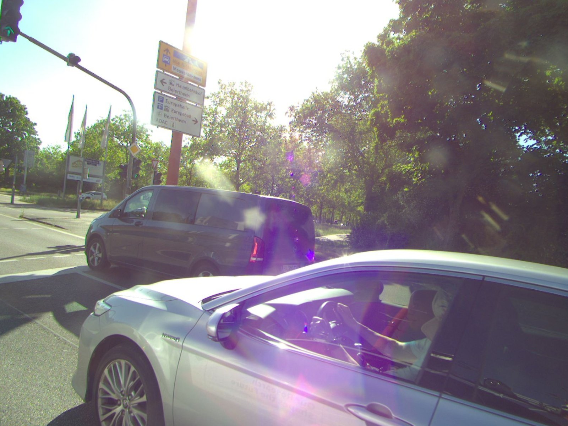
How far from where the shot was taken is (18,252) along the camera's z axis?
27.7ft

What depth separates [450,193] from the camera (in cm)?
1264

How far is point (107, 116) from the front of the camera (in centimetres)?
3589

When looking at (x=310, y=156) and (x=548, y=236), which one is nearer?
(x=548, y=236)

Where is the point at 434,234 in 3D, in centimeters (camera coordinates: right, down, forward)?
(676, 92, 1552)

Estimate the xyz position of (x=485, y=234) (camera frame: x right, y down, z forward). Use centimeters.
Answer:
(836, 85, 1430)

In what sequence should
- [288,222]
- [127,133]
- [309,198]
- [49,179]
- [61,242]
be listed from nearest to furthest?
[288,222], [61,242], [309,198], [127,133], [49,179]

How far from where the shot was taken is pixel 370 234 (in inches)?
685

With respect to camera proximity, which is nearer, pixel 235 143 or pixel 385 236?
pixel 385 236

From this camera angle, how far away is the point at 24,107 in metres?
58.3

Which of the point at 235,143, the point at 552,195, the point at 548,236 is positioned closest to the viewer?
the point at 548,236

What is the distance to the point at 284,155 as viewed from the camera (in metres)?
33.4

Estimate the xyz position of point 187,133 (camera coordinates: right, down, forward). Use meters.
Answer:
(-3.69, -2.93, 13.59)

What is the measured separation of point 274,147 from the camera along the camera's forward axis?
33.5 m

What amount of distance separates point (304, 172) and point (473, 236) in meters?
21.5

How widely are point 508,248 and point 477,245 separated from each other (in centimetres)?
107

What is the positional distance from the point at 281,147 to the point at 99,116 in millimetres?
21080

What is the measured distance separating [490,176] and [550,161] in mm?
1688

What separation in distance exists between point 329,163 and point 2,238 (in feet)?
92.4

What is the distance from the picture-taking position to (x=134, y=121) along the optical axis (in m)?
41.0

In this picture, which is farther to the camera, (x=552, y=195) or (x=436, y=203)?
(x=436, y=203)

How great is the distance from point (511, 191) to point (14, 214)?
79.1ft

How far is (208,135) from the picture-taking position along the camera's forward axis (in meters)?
34.3
